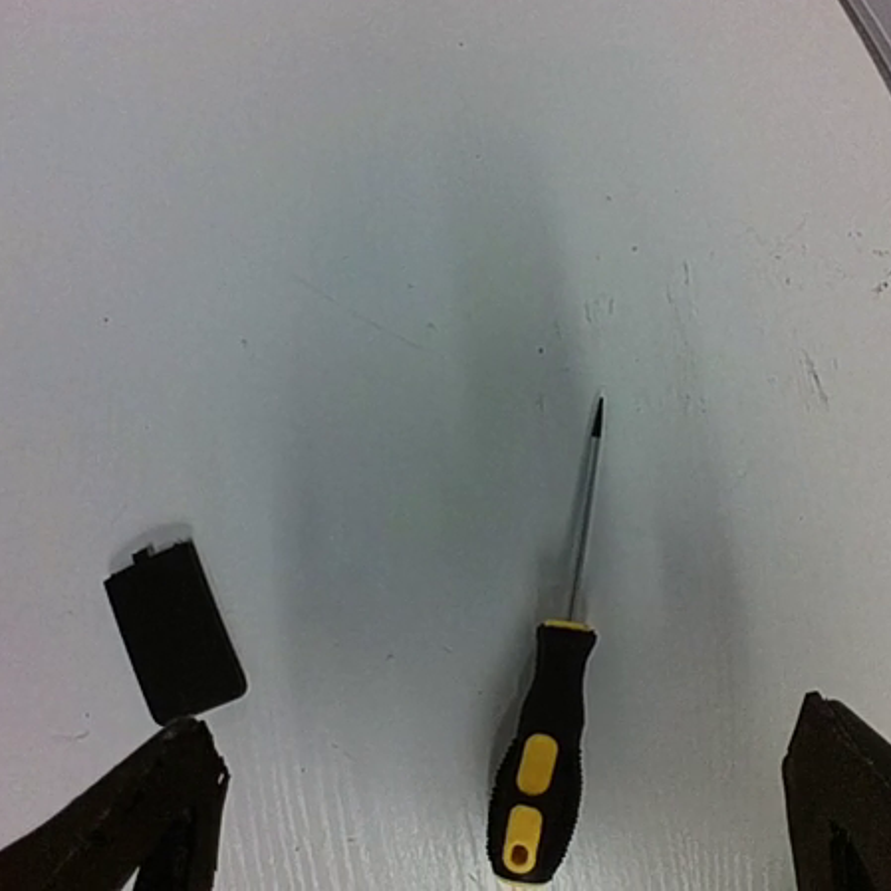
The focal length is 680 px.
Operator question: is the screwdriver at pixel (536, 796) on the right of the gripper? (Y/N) Y.
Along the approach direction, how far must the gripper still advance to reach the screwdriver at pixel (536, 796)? 47 mm.
